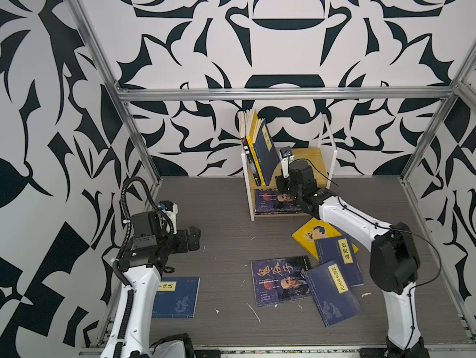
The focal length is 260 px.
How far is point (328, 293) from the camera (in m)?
0.871
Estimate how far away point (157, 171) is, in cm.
126.2
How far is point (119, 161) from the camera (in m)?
1.001
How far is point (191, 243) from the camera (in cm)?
74.4
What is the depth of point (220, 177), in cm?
126.4
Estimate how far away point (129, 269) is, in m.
0.528
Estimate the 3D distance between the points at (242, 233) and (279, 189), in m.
0.289
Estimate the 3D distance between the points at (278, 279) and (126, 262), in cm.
50.4
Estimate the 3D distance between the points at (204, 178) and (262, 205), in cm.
38.4
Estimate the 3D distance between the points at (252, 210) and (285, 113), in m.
0.408
